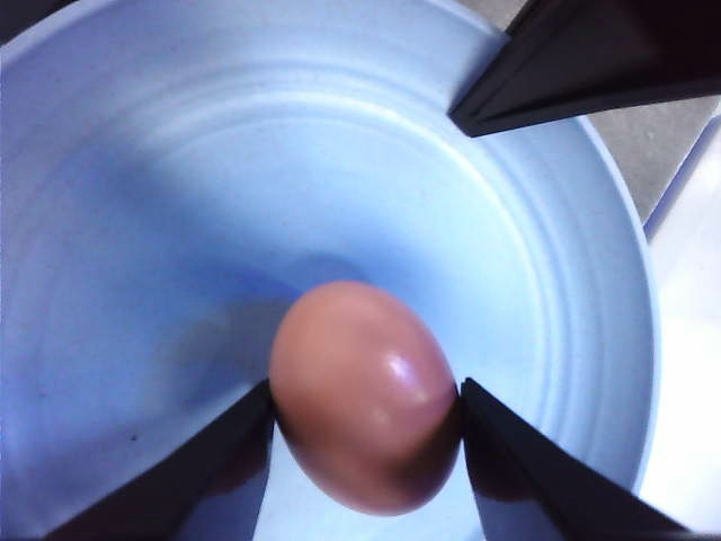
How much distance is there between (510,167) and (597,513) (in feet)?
0.384

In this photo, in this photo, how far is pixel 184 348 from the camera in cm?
13.8

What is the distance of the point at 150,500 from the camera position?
0.075 meters

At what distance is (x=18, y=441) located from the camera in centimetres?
11.9

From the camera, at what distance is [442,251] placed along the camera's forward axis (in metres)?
0.165

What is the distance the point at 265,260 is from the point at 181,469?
71mm

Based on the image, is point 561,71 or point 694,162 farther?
point 694,162

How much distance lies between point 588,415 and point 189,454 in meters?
0.128

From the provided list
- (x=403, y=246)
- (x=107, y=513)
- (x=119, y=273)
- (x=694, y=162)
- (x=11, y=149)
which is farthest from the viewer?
(x=694, y=162)

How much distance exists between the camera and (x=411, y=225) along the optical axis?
16.2cm

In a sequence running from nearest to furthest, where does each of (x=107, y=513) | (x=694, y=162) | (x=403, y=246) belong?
(x=107, y=513) < (x=403, y=246) < (x=694, y=162)

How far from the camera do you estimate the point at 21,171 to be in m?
0.115

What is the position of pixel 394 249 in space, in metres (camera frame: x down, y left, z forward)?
(-0.006, -0.006, 0.160)

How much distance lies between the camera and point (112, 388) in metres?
0.131

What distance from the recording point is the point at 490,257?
17.0 centimetres

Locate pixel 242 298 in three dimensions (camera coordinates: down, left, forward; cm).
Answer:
(0.8, 3.7, 14.3)

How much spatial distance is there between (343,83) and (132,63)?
0.179ft

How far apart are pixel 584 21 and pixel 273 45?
0.075 m

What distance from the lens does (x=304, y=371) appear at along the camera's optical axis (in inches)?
4.40

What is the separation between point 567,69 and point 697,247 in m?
0.209

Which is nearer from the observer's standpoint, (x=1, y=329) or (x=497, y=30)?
(x=1, y=329)

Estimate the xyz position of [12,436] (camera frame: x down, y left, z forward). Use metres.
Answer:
(0.039, 0.084, 0.118)

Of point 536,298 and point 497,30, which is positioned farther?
point 536,298
